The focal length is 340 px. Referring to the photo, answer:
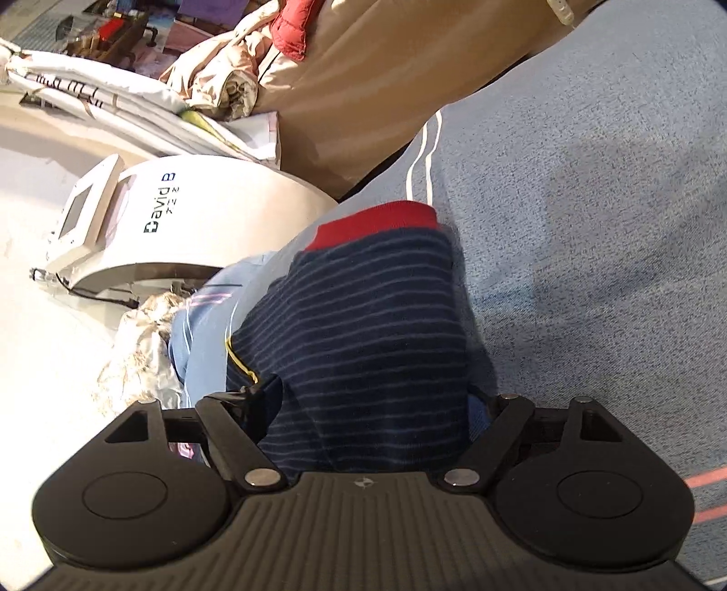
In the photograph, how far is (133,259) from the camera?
0.627 meters

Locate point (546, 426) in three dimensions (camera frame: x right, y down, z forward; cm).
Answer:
(4.7, 3.3, 7.5)

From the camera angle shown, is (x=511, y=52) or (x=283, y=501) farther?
(x=511, y=52)

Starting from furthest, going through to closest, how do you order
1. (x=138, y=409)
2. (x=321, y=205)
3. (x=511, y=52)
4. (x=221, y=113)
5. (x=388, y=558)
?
(x=321, y=205) > (x=221, y=113) > (x=511, y=52) > (x=138, y=409) > (x=388, y=558)

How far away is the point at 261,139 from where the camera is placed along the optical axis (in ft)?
2.879

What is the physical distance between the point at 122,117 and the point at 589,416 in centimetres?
101.5

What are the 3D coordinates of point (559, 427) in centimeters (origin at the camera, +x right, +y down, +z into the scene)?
(5.0, 3.3, 7.3)

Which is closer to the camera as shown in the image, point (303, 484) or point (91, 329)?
point (303, 484)

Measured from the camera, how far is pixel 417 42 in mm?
604

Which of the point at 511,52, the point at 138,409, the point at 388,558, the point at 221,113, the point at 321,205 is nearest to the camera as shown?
the point at 388,558

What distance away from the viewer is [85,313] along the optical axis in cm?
69.8

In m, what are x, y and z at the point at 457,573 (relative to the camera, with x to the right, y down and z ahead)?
(0.013, 0.039, 0.035)

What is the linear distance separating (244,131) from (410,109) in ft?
1.575

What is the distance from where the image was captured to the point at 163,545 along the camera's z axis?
1.38 inches

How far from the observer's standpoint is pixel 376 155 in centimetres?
101.9

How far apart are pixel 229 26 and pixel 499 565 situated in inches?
71.14

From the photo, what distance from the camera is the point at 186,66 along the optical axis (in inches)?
29.27

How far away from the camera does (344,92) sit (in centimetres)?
76.0

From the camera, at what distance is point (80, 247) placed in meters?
0.550

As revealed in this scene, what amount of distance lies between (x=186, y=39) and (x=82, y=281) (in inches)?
54.32

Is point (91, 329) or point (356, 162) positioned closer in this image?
point (91, 329)

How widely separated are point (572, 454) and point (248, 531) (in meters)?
0.063

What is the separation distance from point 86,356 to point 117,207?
40.1 centimetres
